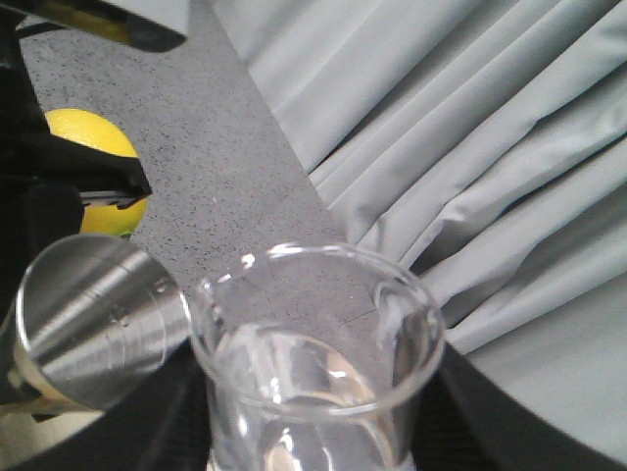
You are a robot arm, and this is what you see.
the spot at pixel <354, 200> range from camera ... 60cm
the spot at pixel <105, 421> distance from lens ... 7cm
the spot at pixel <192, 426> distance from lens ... 9cm
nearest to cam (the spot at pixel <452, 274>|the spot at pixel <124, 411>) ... the spot at pixel <124, 411>
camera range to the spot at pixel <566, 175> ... 47cm
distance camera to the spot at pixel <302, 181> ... 62cm
